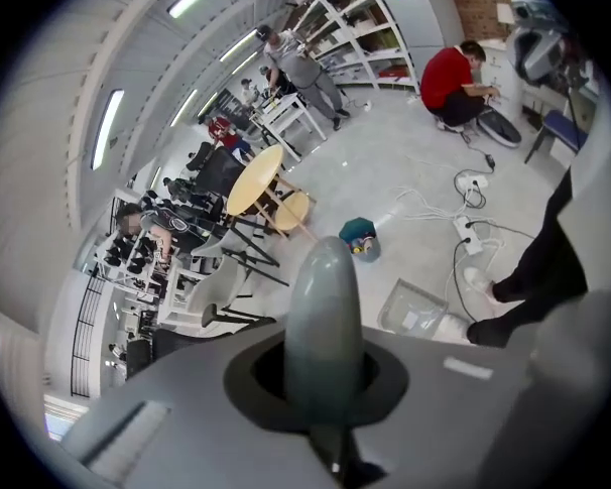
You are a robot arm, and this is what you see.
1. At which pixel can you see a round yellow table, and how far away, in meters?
254,180, 1.0m
